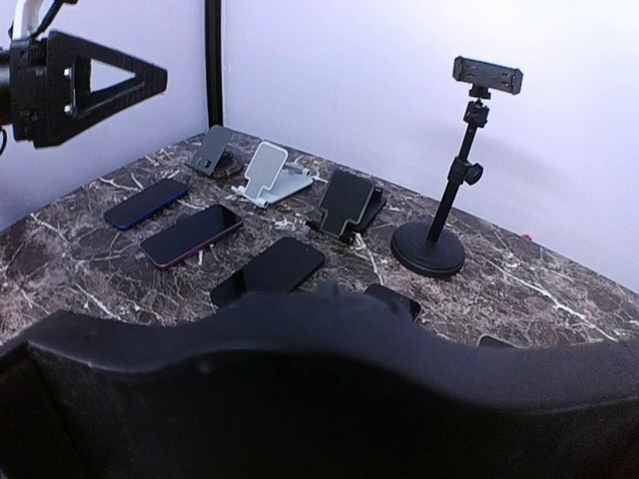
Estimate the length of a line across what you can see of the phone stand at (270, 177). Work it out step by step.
Actual size ≈ 9.1 cm
Opposite edges: (249, 164), (295, 193)
Size in pixels = √((295 - 249)² + (193 - 164)²) = 54 px
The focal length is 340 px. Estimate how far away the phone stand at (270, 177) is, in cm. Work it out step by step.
Distance from the camera = focal length × actual size / size in pixels = 340 × 9.1 / 54 = 57.3 cm
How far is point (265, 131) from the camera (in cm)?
80.6
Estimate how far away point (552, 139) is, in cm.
45.5
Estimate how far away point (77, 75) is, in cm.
14.8
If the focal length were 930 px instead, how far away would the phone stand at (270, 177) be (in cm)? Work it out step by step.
Distance from the camera = focal length × actual size / size in pixels = 930 × 9.1 / 54 = 156.7 cm
